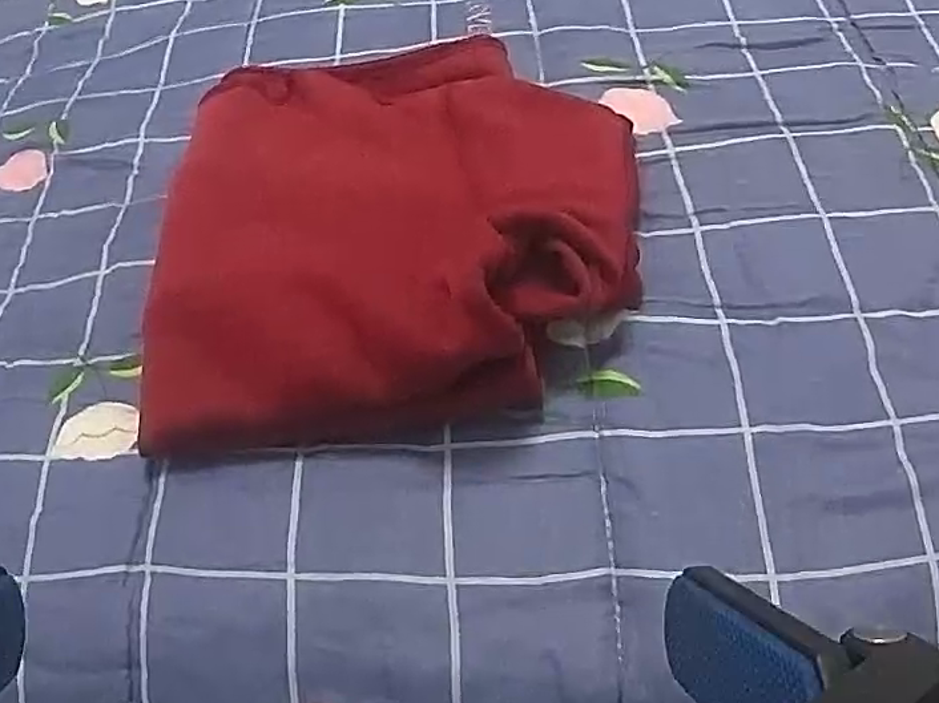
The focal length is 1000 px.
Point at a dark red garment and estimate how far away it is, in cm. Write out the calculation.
Location: (373, 233)
Edges: (156, 260), (634, 220)
Size in the image = √((634 - 156)² + (260 - 220)²) = 480 px
True size ≈ 23.2 cm
Depth = focal length · true size / size in the image = 1000 · 23.2 / 480 = 48.3 cm
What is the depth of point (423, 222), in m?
0.463
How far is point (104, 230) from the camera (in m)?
0.594
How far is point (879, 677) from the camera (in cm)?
7.7
